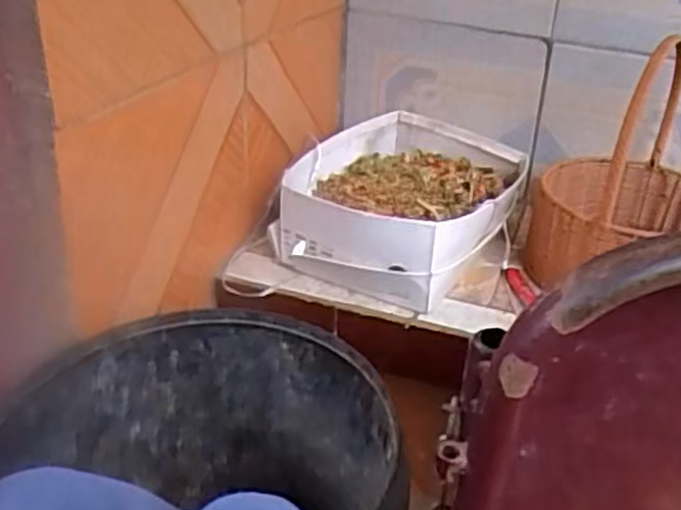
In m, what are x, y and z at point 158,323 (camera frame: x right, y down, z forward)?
(-0.158, 0.059, 0.663)

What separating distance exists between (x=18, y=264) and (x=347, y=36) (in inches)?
22.00

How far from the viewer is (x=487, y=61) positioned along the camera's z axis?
0.978m

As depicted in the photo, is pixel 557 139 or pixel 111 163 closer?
pixel 111 163

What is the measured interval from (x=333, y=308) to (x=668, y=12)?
54.5 cm

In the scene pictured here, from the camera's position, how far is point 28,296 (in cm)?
64.6

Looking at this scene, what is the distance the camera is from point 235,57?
0.786 meters

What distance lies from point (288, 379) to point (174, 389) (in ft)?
0.340

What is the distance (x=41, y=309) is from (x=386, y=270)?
33.5 centimetres

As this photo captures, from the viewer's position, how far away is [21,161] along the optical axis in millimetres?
589

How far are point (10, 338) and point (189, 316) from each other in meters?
0.148

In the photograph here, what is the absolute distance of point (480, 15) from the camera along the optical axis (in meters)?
0.937

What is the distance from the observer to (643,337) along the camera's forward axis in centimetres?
28.5

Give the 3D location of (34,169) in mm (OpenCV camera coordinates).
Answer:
(-238, -68, 591)

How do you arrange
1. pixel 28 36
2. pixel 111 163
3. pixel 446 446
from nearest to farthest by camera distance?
pixel 446 446
pixel 28 36
pixel 111 163

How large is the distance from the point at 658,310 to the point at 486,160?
716 mm

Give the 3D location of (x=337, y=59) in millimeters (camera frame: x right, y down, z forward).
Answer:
(-4, -270, 1002)

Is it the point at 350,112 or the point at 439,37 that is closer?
the point at 439,37

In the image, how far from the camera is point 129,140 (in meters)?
0.658

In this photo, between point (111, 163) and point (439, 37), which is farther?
point (439, 37)

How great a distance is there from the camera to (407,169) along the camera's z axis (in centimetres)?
89.8

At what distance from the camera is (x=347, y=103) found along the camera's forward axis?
107.0cm

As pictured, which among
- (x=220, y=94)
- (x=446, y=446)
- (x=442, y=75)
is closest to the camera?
(x=446, y=446)
